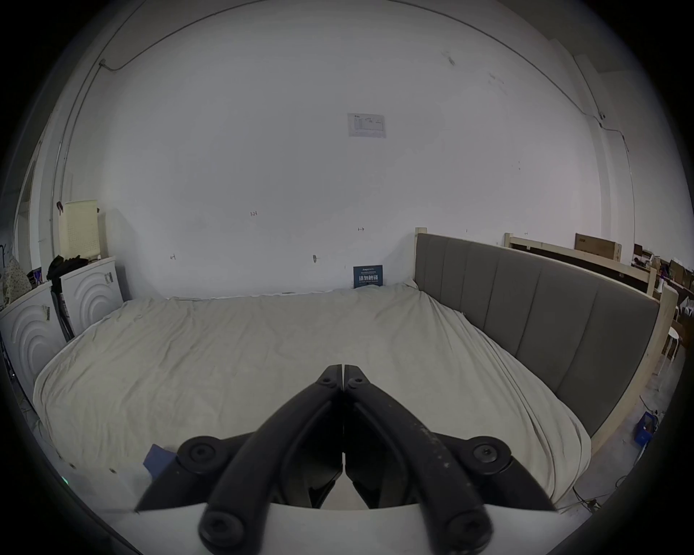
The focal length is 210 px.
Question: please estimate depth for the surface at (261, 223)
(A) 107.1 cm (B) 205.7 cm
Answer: (A)

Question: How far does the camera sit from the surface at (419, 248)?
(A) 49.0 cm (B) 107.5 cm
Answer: (B)

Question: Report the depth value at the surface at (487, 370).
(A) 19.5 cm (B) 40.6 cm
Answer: (B)

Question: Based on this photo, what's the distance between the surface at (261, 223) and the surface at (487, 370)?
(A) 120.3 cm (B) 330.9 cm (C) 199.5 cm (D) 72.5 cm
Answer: (A)

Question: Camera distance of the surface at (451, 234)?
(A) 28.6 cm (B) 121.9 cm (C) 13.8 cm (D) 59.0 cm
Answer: (B)

